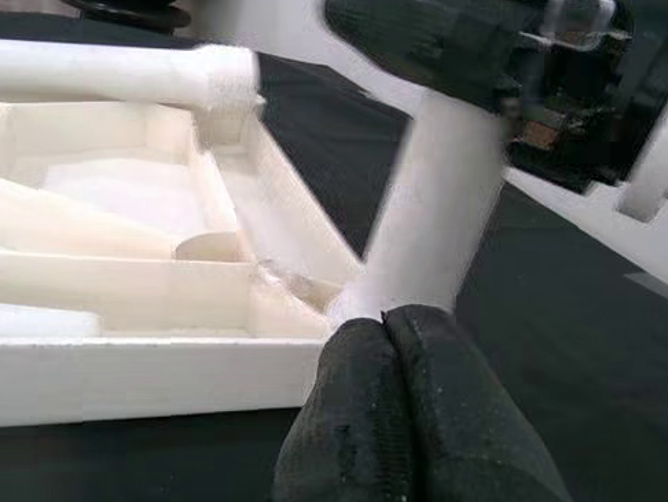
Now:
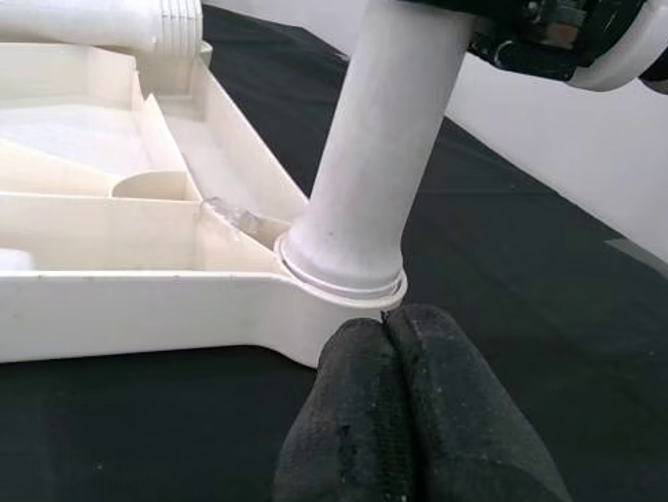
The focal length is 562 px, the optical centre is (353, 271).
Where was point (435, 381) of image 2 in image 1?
on the gripper
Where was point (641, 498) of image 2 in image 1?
out of view
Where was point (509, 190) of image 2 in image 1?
[530, 225]
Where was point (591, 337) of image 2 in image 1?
[614, 371]
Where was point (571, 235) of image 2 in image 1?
[591, 270]
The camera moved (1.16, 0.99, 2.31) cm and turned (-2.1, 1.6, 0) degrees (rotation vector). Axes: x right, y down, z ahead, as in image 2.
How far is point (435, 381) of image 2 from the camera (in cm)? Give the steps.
Match in image 1: it moves with the camera, so can't triangulate
Estimated depth: about 7.0 cm
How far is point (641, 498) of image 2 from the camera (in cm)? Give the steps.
Match in image 1: out of view, so can't triangulate
Estimated depth: about 22.5 cm
